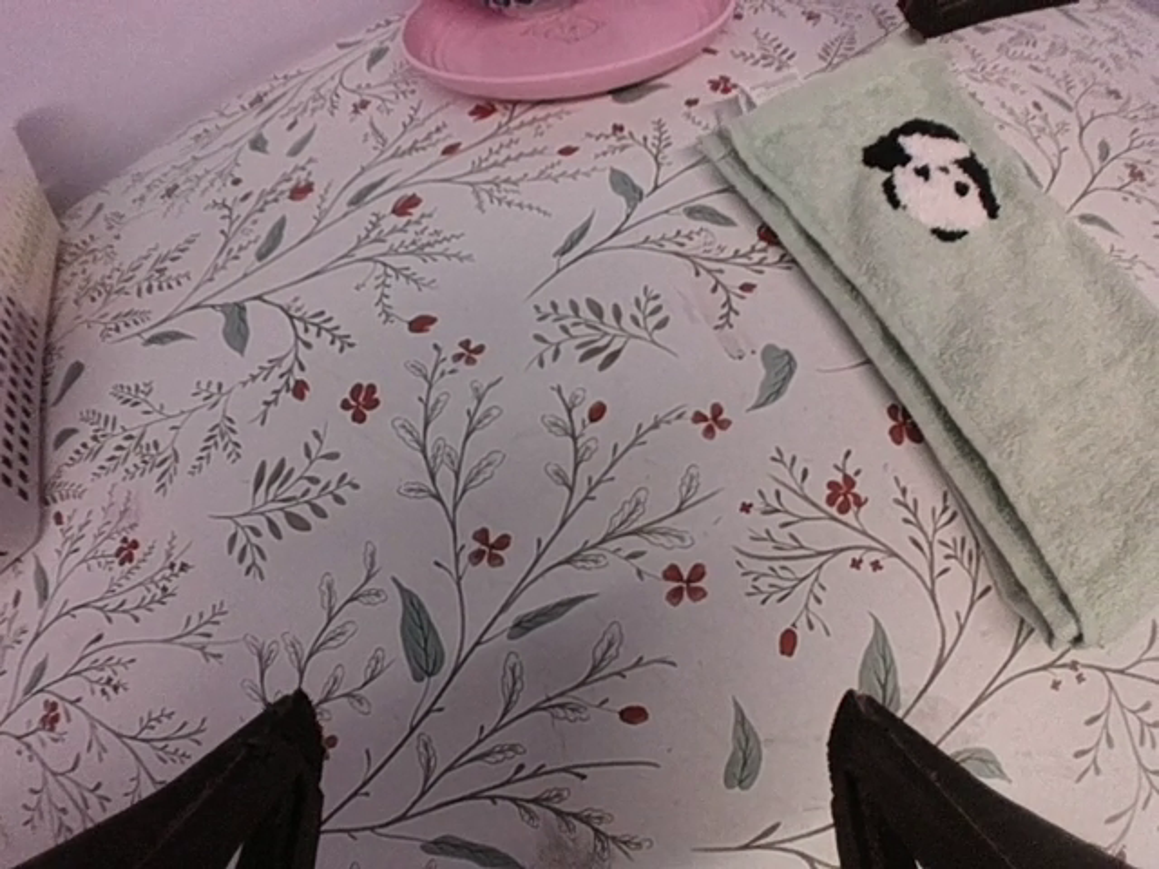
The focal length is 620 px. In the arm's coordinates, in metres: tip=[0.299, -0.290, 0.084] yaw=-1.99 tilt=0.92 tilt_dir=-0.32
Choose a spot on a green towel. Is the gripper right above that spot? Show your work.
Green towel: at (1000, 324)
Going straight down, the gripper lands at: (611, 728)
Offset right in the image ≈ 0.143 m
Offset up in the image ≈ 0.119 m
Image right, in the arm's axes = (cos(yaw), sin(yaw)) = (cos(-1.99), sin(-1.99)) = (-0.407, -0.913)
Image up, in the arm's axes = (-sin(yaw), cos(yaw)) = (0.913, -0.407)
Move = offset right × image right + offset up × image up = 0.143 × (-0.407, -0.913) + 0.119 × (0.913, -0.407) = (0.050, -0.179) m
New position = tip + move = (0.299, -0.290) + (0.050, -0.179) = (0.349, -0.469) m
Distance to move = √(0.050² + (-0.179)²) = 0.186 m
Lined up (within 0.02 m)? 0.186 ≥ 0.02, so no
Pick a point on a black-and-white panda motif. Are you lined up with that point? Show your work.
Black-and-white panda motif: at (938, 181)
Going straight down, the gripper lands at: (611, 728)
Offset right in the image ≈ 0.141 m
Offset up in the image ≈ 0.188 m
Image right, in the arm's axes = (cos(yaw), sin(yaw)) = (cos(-1.99), sin(-1.99)) = (-0.407, -0.913)
Image up, in the arm's axes = (-sin(yaw), cos(yaw)) = (0.913, -0.407)
Move = offset right × image right + offset up × image up = 0.141 × (-0.407, -0.913) + 0.188 × (0.913, -0.407) = (0.114, -0.205) m
New position = tip + move = (0.299, -0.290) + (0.114, -0.205) = (0.413, -0.495) m
Distance to move = √(0.114² + (-0.205)²) = 0.235 m
Lined up (within 0.02 m)? 0.235 ≥ 0.02, so no
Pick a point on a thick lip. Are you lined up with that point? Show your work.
Thick lip: at (565, 76)
Going straight down, the gripper lands at: (611, 728)
Offset right in the image ≈ -0.011 m
Offset up in the image ≈ 0.263 m
Image right, in the arm's axes = (cos(yaw), sin(yaw)) = (cos(-1.99), sin(-1.99)) = (-0.407, -0.913)
Image up, in the arm's axes = (-sin(yaw), cos(yaw)) = (0.913, -0.407)
Move = offset right × image right + offset up × image up = -0.011 × (-0.407, -0.913) + 0.263 × (0.913, -0.407) = (0.245, -0.097) m
New position = tip + move = (0.299, -0.290) + (0.245, -0.097) = (0.544, -0.387) m
Distance to move = √(0.245² + (-0.097)²) = 0.264 m
Lined up (within 0.02 m)? 0.264 ≥ 0.02, so no
